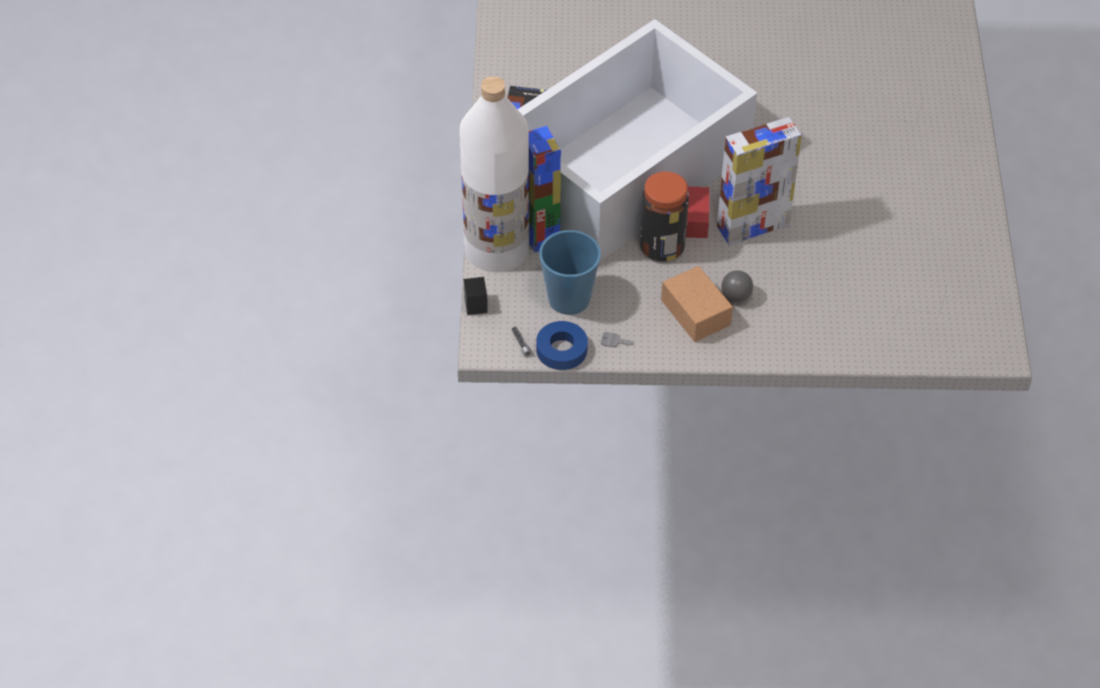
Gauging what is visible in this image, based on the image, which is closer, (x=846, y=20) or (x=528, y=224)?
(x=528, y=224)

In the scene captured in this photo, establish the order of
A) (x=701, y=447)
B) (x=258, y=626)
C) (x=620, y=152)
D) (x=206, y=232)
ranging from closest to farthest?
(x=620, y=152) < (x=258, y=626) < (x=701, y=447) < (x=206, y=232)

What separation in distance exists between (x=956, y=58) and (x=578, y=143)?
23.09 inches

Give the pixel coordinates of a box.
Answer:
[758,180]

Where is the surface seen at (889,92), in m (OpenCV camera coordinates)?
(0.492, -0.365, 3.158)

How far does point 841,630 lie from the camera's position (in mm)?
3452

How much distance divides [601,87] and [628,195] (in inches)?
9.04

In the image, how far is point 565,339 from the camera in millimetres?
2866

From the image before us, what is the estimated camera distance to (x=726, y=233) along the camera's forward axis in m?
2.965

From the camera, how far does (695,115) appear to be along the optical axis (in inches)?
122.47

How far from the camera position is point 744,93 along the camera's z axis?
2.987 m

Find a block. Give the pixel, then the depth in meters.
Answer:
(698,212), 2.967 meters

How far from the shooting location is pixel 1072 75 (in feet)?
13.887

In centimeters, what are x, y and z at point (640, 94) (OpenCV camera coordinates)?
(13.1, -36.1, 314.8)

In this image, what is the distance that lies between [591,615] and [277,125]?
122.9 cm

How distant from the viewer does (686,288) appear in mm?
2873

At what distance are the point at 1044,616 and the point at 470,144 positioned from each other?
1328 millimetres

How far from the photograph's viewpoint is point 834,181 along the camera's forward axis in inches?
120.04

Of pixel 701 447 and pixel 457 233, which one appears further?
pixel 457 233
